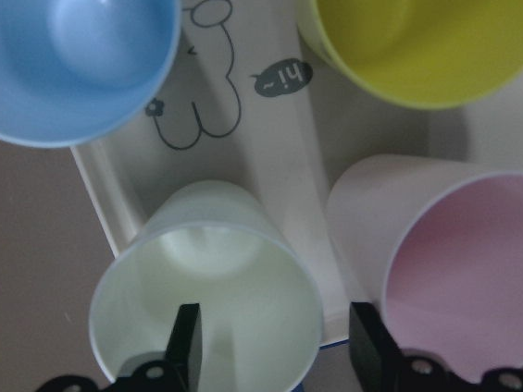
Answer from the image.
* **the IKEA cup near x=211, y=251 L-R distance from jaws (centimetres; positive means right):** -3
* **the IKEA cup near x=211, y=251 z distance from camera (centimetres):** 22
